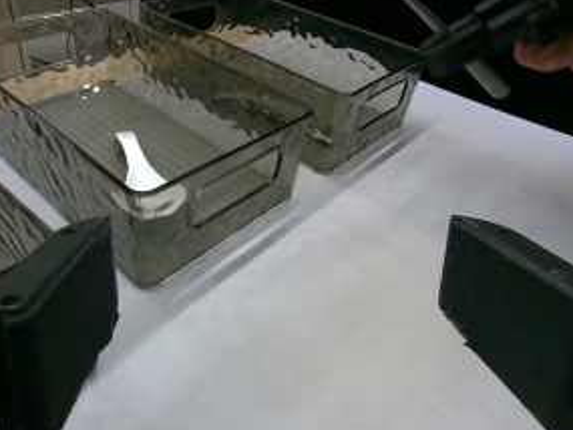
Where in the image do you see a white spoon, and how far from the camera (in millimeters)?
(139, 165), 322 millimeters

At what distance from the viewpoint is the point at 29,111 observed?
247 mm

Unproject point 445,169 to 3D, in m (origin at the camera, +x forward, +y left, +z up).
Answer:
(0.423, -0.147, 0.043)

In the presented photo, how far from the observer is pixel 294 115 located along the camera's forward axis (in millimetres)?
315

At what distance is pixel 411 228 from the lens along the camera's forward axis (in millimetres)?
347

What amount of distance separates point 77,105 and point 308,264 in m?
0.277

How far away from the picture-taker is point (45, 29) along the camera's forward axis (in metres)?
0.370

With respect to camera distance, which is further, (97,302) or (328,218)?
(328,218)

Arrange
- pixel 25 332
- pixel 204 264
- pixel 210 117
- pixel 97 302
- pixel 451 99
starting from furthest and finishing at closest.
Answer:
pixel 451 99 > pixel 210 117 > pixel 204 264 > pixel 97 302 > pixel 25 332

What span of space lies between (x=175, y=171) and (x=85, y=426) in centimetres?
20.1

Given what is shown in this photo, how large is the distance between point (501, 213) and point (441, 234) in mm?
72

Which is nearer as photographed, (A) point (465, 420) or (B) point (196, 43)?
(A) point (465, 420)

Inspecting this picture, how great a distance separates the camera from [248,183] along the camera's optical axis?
1.148 feet

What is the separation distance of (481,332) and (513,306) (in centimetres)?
1.1

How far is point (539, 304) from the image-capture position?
0.076m

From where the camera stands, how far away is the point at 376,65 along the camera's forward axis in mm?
466

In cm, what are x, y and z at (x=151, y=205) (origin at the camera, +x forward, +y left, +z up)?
(21.6, 6.9, 0.5)

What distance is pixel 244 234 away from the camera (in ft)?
1.013
